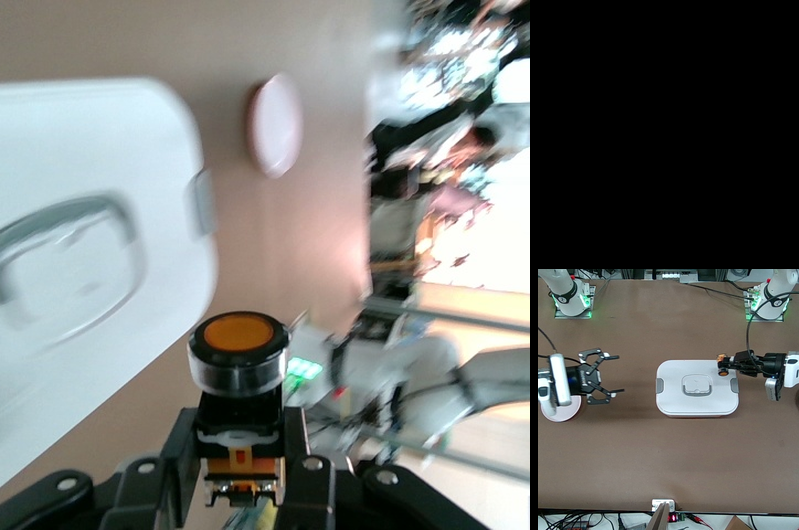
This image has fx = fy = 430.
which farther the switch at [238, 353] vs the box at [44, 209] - the box
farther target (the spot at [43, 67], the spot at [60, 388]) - the spot at [43, 67]
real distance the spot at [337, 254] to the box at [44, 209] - 113.8 centimetres
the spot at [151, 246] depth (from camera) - 39.1 centimetres
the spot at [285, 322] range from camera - 105.6 centimetres
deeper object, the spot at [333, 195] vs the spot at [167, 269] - the spot at [333, 195]
